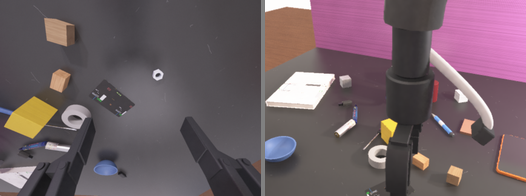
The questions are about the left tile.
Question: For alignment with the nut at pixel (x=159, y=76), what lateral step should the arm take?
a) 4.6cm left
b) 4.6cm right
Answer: b)

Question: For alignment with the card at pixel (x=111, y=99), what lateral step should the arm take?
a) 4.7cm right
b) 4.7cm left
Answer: b)

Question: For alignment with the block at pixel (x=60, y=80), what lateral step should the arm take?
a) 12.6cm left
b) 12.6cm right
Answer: a)

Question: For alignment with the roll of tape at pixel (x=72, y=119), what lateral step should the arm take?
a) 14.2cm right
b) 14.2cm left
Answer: b)

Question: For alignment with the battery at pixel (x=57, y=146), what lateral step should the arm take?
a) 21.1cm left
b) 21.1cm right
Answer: a)

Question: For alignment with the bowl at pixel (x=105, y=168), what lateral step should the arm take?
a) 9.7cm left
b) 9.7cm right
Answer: a)

